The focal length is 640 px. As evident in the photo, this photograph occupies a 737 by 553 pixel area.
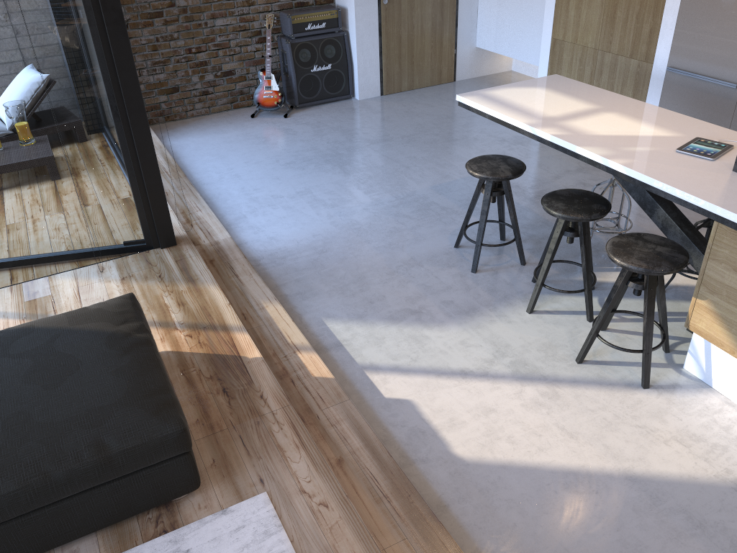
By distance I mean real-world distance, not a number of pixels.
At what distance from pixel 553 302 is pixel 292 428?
1795mm

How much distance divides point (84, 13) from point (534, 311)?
2853mm

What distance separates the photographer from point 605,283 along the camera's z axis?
381 cm

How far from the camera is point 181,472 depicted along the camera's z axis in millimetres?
2271

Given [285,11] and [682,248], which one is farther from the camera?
[285,11]

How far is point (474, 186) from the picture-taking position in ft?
16.5

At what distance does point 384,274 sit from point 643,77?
2653 mm

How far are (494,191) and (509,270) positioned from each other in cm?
51

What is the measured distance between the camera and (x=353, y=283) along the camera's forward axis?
3.92 metres

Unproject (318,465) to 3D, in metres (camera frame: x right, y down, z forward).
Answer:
(-0.19, 0.69, 2.47)

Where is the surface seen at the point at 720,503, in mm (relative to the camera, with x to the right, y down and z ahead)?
(1373, 847, 2488)

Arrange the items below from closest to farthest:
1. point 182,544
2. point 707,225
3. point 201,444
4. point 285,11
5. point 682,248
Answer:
point 182,544
point 201,444
point 682,248
point 707,225
point 285,11

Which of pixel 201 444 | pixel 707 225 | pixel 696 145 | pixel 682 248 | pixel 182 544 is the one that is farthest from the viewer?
pixel 707 225

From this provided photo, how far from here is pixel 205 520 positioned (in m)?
2.27

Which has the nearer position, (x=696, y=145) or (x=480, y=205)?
(x=696, y=145)

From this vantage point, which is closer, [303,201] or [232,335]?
[232,335]

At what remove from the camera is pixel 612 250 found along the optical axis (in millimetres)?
2905

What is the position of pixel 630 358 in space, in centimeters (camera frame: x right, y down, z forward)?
(133, 36, 323)

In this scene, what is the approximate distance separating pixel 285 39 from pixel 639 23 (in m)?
3.45

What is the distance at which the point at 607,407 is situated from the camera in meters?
2.95

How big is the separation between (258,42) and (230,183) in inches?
87.7

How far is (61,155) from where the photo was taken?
3.60 metres

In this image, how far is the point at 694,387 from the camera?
3.04 metres
